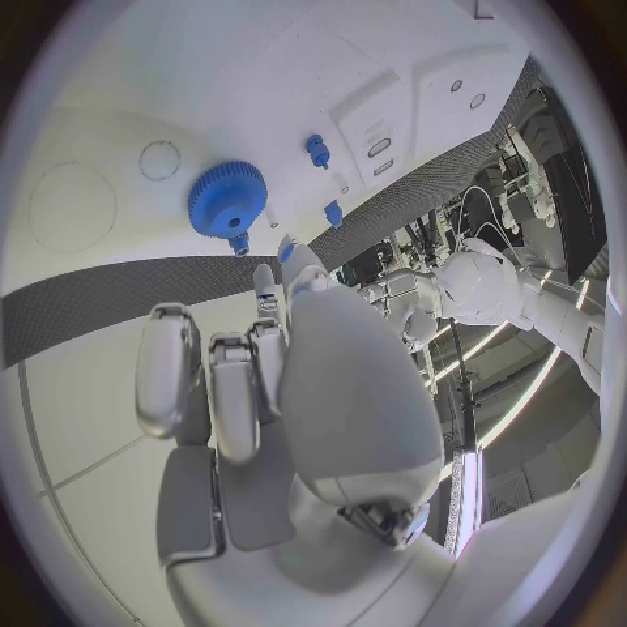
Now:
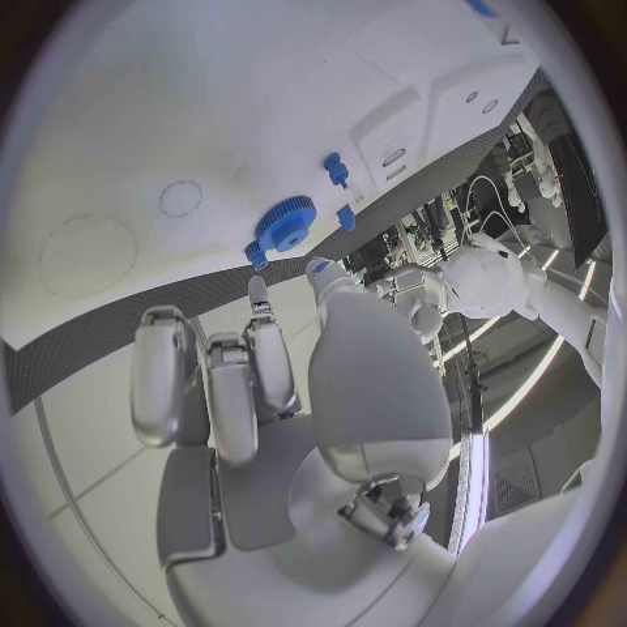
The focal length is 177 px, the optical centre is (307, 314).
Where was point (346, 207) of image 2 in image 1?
[334, 203]
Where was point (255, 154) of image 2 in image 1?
[232, 123]
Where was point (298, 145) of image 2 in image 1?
[276, 119]
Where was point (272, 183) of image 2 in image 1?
[251, 159]
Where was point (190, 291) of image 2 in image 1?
[171, 277]
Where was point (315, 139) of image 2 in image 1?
[293, 114]
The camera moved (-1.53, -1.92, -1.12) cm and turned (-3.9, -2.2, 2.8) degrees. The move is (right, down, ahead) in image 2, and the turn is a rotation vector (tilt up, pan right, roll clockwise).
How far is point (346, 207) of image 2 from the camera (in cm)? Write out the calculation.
Same point in image 1: (334, 203)
Lens distortion: too large to triangulate
Estimated depth ≈ 21.1 cm
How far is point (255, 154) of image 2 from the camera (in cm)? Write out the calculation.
Same point in image 1: (232, 123)
Lens distortion: too large to triangulate
Estimated depth ≈ 7.8 cm
